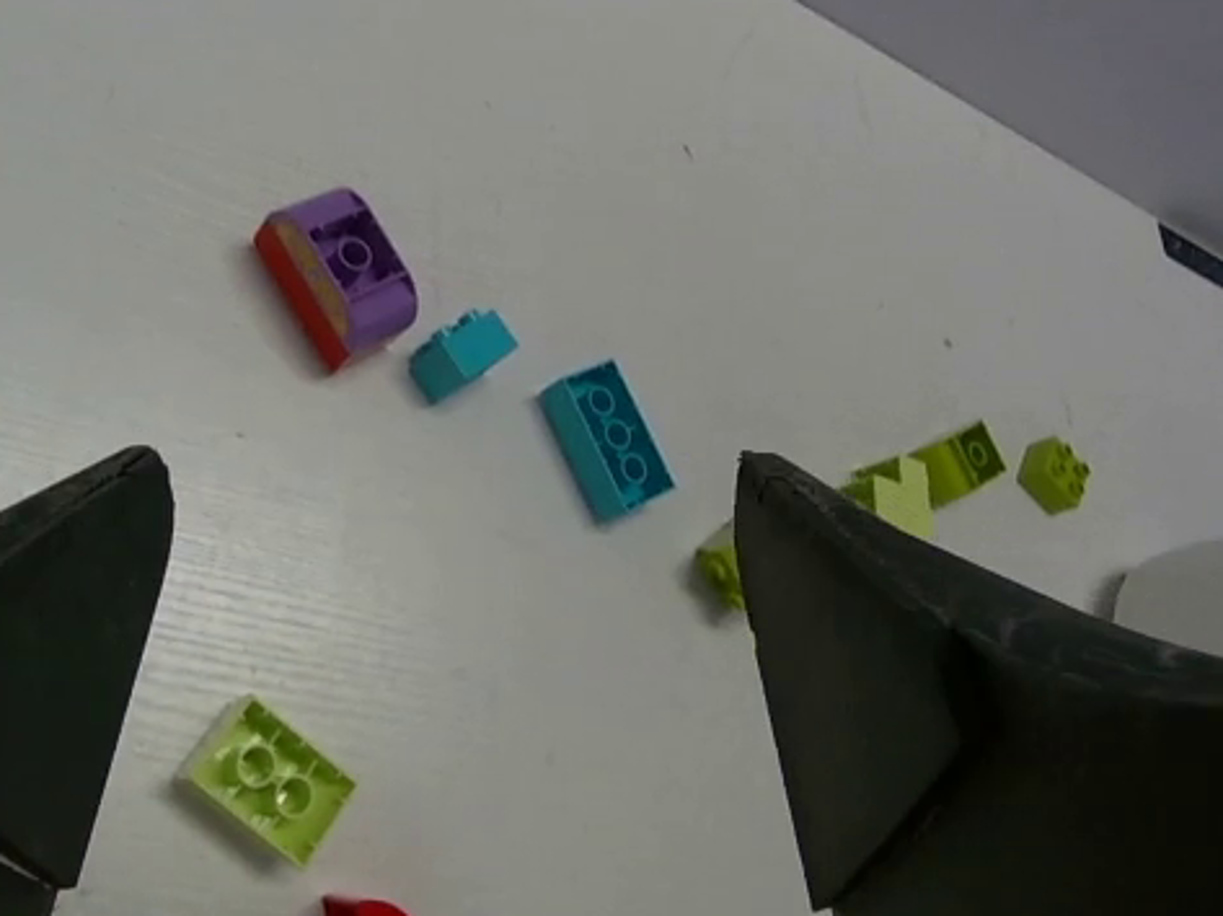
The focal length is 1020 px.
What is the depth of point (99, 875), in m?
0.308
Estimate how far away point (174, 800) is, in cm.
32.5
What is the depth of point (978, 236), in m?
0.676
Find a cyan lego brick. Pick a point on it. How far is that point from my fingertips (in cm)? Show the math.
Where the fingertips would meet: at (448, 473), depth ~ 14.9 cm
Cyan lego brick: at (603, 438), depth ~ 43.7 cm
Forward = object depth - fingertip depth = 43.7 - 14.9 = 28.8 cm
Right of the fingertips ~ 5.6 cm
Down from the fingertips ~ 1.7 cm
Straight-line distance = sqrt(forward**2 + right**2 + down**2) = sqrt(28.8**2 + 5.6**2 + 1.7**2) = 29.4 cm
